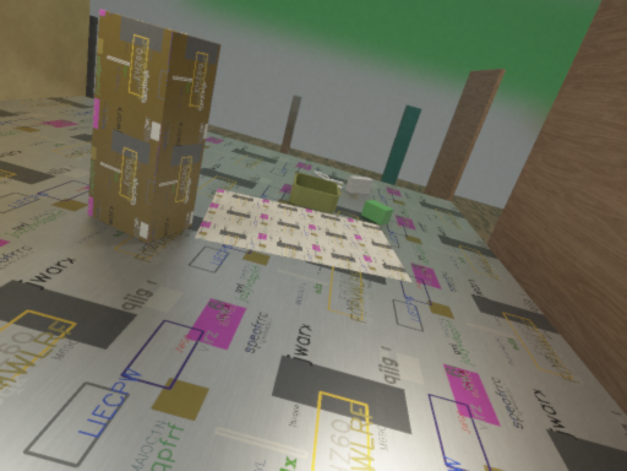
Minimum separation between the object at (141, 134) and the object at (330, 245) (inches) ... 0.4
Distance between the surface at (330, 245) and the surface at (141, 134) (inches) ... 11.6
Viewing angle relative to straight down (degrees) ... 68
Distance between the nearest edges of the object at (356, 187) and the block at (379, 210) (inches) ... 4.7
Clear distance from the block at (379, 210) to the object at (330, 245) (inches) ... 0.3
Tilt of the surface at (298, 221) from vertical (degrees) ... 90
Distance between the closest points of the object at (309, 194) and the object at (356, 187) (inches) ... 3.6
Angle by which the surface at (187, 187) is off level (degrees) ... 90
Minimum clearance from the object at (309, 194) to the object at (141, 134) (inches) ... 9.5
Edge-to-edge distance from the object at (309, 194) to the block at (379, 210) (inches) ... 2.1
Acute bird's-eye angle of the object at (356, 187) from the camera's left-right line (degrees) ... 33
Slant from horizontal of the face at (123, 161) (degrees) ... 90
